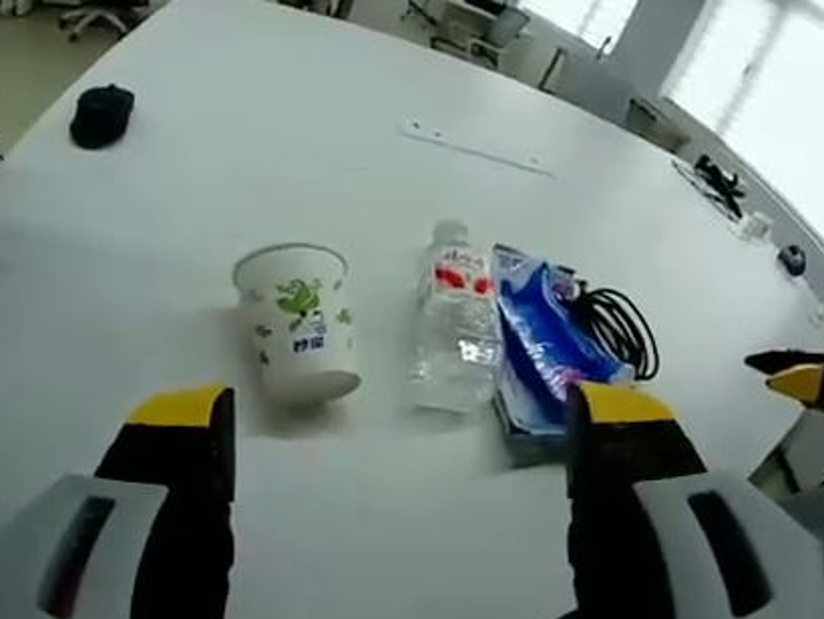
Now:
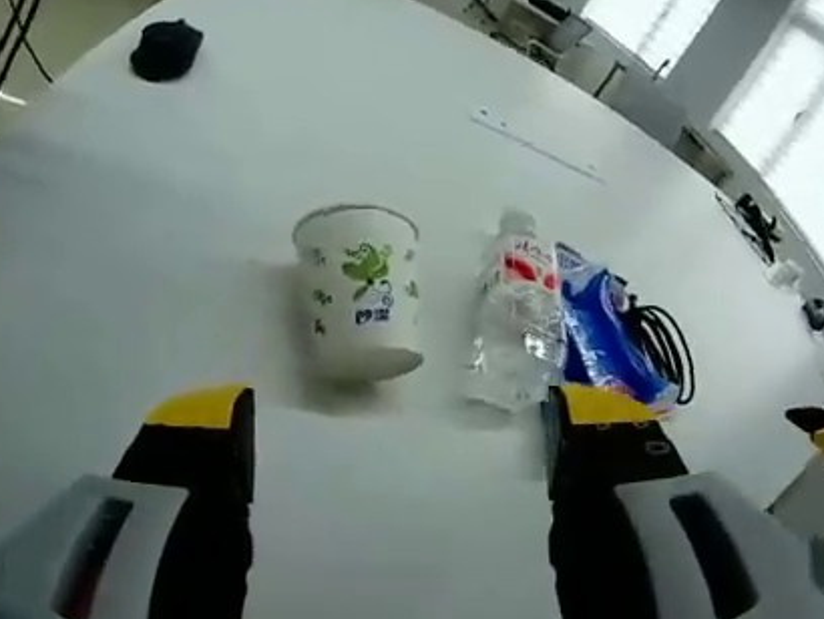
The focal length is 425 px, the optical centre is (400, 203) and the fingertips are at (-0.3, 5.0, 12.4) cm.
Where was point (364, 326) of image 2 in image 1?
[302, 354]
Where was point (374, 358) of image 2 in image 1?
[314, 383]
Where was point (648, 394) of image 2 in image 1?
[603, 377]
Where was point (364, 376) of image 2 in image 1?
[316, 398]
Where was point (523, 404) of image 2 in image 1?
[473, 405]
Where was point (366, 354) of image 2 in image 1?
[306, 380]
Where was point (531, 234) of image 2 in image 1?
[461, 242]
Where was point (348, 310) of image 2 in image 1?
[286, 341]
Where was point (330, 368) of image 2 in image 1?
[278, 396]
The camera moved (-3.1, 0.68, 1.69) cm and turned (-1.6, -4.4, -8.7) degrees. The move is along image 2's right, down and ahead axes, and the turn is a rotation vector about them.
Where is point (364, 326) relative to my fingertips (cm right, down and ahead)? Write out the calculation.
Match in image 1: (302, 354)
Lens distortion: too large to triangulate
Estimated depth ≈ 19.1 cm
Right of the camera ≈ -1.6 cm
Down from the camera ≈ 5.7 cm
Offset = (right, down, depth) - fingertips = (-1.6, 5.7, 19.1) - (-0.3, 5.0, 12.4) = (-1.3, 0.7, 6.7) cm
Would the fingertips close on that exact spot? no
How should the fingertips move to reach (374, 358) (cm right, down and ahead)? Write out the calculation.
Match in image 1: (314, 383)
Lens distortion: too large to triangulate
Estimated depth ≈ 19.4 cm
Right of the camera ≈ -1.2 cm
Down from the camera ≈ 7.4 cm
Offset = (right, down, depth) - fingertips = (-1.2, 7.4, 19.4) - (-0.3, 5.0, 12.4) = (-0.9, 2.4, 7.0) cm
Would the fingertips close on that exact spot? no
